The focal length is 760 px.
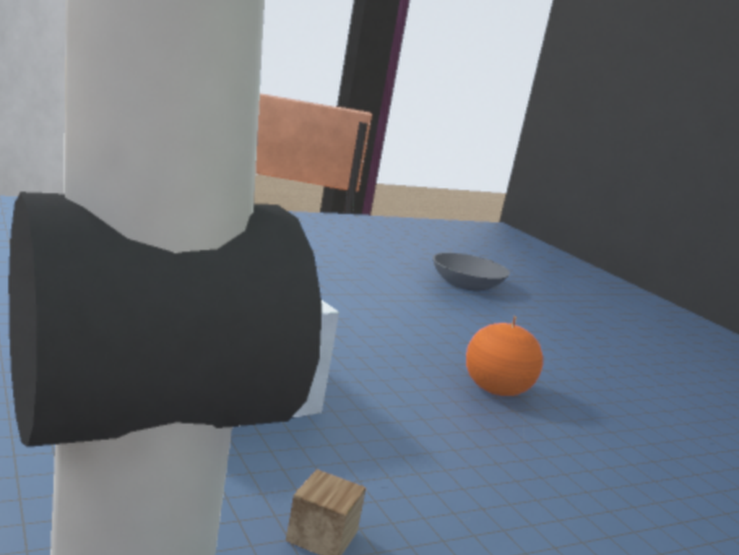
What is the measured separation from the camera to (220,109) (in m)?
0.232

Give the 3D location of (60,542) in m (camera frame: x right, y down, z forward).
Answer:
(-0.109, 0.094, 0.264)

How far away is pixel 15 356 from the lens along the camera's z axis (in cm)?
25.5

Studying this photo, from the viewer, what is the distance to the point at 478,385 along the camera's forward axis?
66.2 centimetres

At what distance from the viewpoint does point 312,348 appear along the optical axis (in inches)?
9.82

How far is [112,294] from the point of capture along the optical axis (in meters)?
0.217

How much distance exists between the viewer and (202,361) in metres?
0.231

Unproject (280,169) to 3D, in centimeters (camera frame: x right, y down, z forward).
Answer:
(-28.2, -34.0, 241.2)

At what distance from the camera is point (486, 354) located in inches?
25.28

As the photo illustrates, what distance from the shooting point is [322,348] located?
555mm

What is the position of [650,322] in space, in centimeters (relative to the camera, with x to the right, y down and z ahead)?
(34.9, 5.6, 95.9)

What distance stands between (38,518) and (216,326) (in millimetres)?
248

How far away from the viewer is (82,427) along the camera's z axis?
22.6cm
